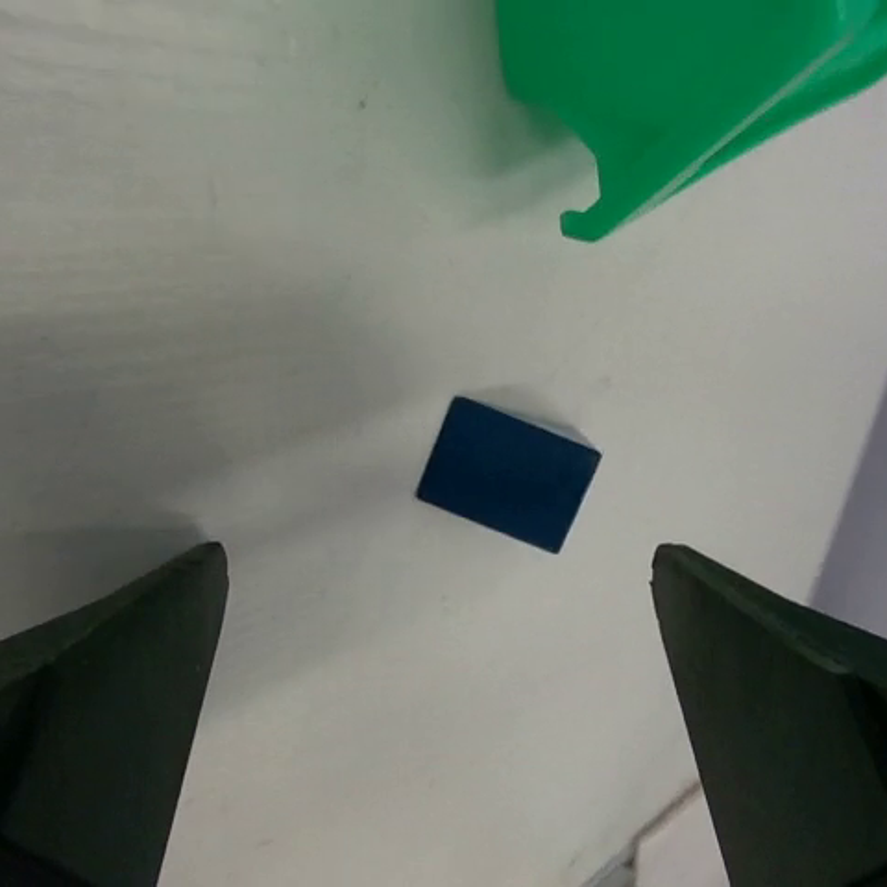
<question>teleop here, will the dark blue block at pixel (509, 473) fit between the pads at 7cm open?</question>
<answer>Yes</answer>
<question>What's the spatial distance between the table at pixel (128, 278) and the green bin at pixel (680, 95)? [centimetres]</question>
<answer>It's about 9.4cm.</answer>
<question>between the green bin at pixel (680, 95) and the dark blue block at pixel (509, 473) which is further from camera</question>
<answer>The dark blue block is the more distant one.</answer>
